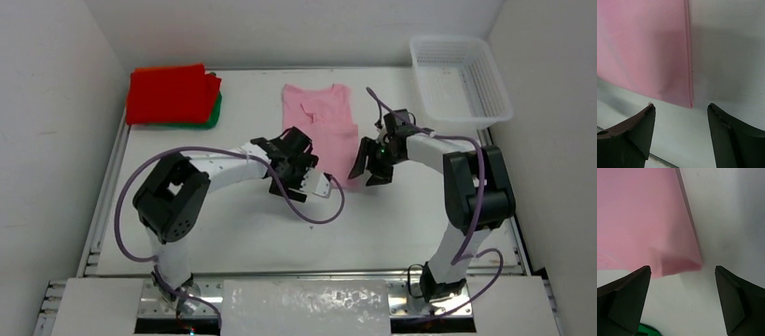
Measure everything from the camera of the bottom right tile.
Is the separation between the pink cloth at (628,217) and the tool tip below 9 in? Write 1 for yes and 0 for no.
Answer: 1
